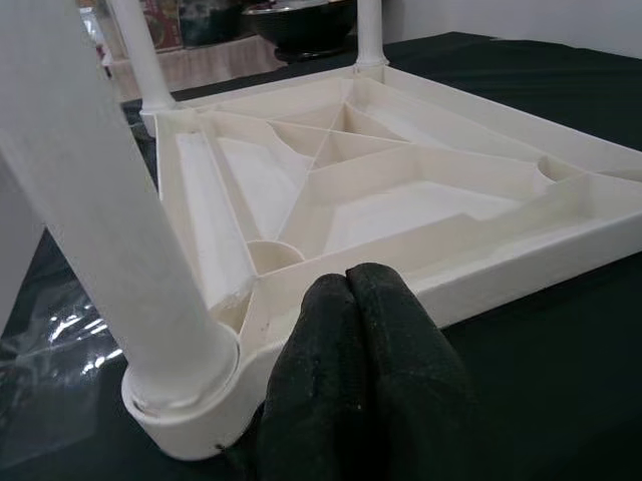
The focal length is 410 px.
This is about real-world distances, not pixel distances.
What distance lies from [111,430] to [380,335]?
166 millimetres

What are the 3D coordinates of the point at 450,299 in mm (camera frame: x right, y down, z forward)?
(53, 24, 169)

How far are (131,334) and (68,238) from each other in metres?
0.035

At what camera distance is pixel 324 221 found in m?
0.256

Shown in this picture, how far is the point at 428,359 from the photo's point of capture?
0.205 feet

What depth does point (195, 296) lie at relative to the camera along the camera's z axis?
0.135m

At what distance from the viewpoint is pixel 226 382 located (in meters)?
0.146

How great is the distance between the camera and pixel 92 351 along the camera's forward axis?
0.736 ft

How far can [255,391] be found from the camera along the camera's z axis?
152mm

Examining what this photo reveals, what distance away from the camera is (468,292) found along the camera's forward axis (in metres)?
0.170

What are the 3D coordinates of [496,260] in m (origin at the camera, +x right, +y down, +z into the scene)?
(0.073, 0.008, 0.172)

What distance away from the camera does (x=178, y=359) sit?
13.7 centimetres

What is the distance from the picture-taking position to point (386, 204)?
0.874 ft

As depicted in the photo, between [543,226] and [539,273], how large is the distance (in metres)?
0.044

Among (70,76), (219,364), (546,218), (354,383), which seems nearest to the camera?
(354,383)

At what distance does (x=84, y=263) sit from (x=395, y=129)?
0.312 metres

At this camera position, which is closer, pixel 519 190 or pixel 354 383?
pixel 354 383

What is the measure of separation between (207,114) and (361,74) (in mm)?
187

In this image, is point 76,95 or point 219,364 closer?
point 76,95

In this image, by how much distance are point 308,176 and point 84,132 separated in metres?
0.166

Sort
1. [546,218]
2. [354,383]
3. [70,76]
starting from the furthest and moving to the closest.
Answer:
[546,218] → [70,76] → [354,383]

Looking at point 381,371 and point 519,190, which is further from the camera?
point 519,190

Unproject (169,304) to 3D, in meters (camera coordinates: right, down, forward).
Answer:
(-0.048, 0.019, 0.128)
